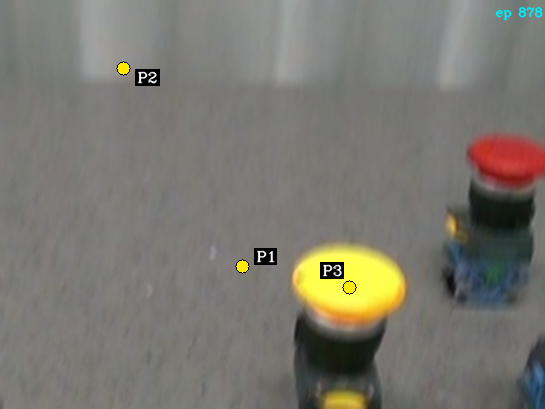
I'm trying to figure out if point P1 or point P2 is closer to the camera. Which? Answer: point P1
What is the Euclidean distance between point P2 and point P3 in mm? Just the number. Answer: 444
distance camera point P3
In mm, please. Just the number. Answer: 278
